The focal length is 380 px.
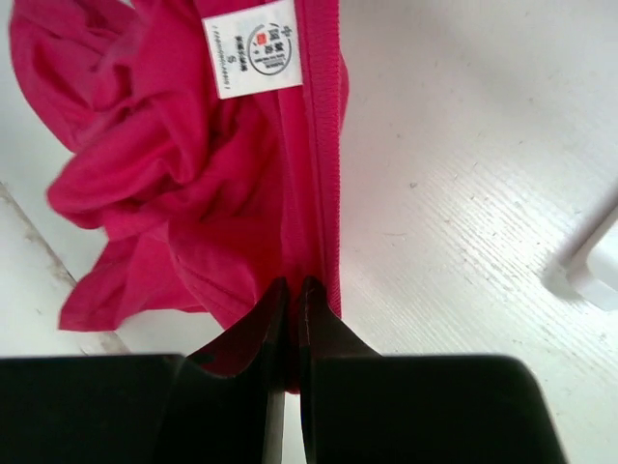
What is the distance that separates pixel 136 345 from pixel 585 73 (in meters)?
0.360

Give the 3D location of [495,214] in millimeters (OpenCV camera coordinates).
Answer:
(118, -13, 242)

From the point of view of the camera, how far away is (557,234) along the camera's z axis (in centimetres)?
23.3

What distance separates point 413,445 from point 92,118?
1.040ft

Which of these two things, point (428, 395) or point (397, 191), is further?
point (397, 191)

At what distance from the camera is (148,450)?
0.096 feet

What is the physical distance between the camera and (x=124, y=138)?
0.239m

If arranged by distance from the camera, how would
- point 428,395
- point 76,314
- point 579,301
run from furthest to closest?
point 76,314
point 579,301
point 428,395

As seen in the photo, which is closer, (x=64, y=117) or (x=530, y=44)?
(x=530, y=44)

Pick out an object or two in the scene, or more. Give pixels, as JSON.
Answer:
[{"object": "label", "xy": [253, 49]}, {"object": "stitched neck hem", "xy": [323, 145]}]

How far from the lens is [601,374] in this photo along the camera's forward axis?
22.5cm

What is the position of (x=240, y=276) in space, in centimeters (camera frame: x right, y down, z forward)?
(-3.6, 2.2, 19.8)

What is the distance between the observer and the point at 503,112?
0.243 m

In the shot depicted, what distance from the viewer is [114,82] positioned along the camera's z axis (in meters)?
0.253

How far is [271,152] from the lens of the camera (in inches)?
9.81

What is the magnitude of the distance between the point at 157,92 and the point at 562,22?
0.255 meters

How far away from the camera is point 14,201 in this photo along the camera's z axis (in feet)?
1.054
